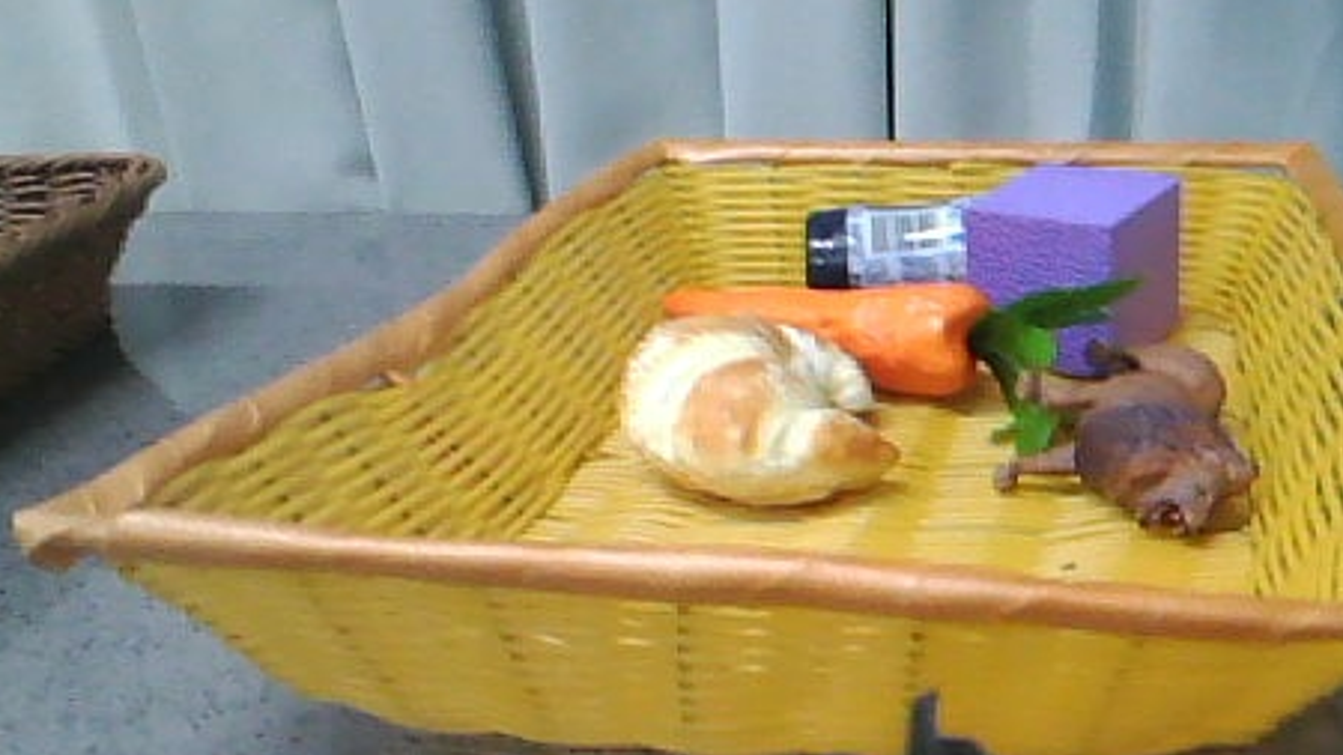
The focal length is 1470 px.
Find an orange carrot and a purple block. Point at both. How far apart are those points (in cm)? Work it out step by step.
Orange carrot: at (902, 332), depth ≈ 50.3 cm
Purple block: at (1063, 225), depth ≈ 50.5 cm
Difference across the image ≈ 6.7 cm
Depth difference = 50.5 - 50.3 = 0.2 cm
Distance = sqrt(difference across the image^2 + depth difference^2) = sqrt(6.7^2 + 0.2^2) = 6.7 cm
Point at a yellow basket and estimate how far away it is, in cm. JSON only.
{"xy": [407, 493], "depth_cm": 40.1}
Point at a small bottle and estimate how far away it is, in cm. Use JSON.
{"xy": [858, 243], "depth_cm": 56.7}
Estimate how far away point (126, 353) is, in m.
0.62
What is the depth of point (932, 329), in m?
0.50
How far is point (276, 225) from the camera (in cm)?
79.0
